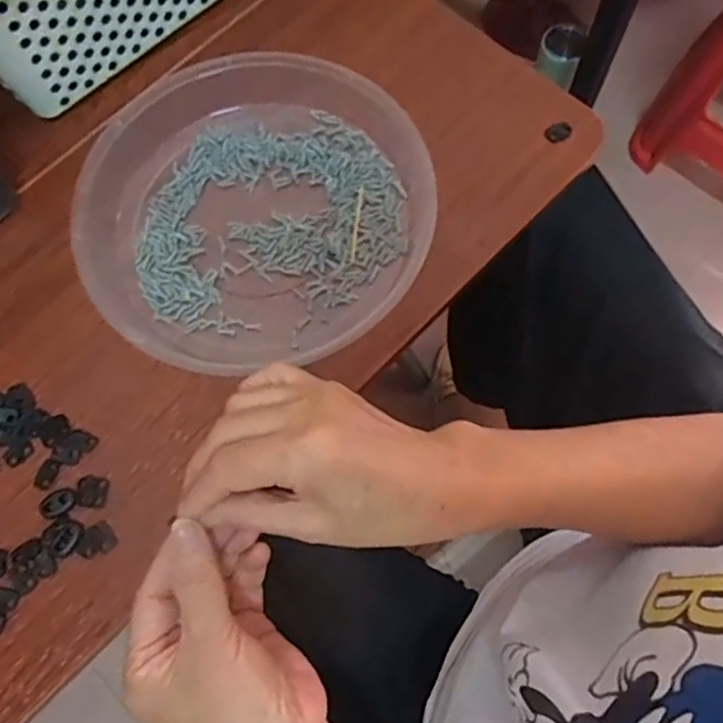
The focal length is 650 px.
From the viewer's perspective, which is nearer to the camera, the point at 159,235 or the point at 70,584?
the point at 70,584

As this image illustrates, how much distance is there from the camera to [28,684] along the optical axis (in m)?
0.377

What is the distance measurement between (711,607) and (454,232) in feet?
0.938

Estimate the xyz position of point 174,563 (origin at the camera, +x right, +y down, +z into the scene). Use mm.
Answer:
(-86, 93, 298)

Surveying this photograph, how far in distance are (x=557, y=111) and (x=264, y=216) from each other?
0.225 metres

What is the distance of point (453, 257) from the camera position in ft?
1.475

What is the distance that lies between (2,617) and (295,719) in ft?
0.690

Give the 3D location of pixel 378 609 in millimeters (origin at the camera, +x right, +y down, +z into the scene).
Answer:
(12, 174, 455)

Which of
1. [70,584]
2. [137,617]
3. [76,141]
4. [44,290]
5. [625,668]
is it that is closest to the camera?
[625,668]

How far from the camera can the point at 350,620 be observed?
0.439 metres

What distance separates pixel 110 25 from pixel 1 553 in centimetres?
36.7

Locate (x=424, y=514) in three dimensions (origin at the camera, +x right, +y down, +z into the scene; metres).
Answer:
(0.028, 0.069, 0.290)

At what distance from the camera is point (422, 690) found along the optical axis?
0.423 metres

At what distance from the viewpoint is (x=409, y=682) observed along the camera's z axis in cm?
42.4

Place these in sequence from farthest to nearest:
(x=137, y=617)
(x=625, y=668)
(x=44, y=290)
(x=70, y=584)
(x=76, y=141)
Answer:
(x=76, y=141) > (x=44, y=290) > (x=70, y=584) > (x=137, y=617) > (x=625, y=668)

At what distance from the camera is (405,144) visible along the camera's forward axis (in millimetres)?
449

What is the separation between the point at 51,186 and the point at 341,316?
9.51 inches

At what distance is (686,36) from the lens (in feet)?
3.899

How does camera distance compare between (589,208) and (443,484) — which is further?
(589,208)

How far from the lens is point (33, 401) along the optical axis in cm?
42.6

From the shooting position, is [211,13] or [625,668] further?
[211,13]

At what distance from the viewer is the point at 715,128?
92.5 centimetres

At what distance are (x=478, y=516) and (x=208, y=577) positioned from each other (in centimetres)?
12.6
